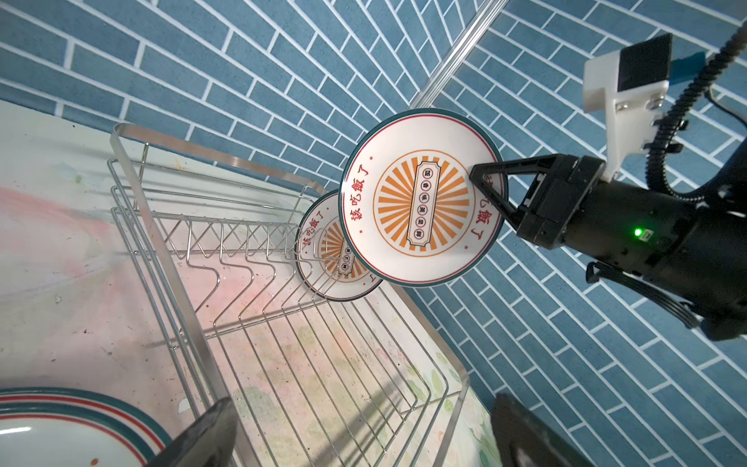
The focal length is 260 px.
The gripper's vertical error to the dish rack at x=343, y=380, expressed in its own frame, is 22.7 cm down.
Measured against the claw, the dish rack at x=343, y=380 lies left.
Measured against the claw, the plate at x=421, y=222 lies right.
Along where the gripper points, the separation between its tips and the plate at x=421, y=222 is 21.2 cm.
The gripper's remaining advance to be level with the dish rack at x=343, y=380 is 19.7 cm.
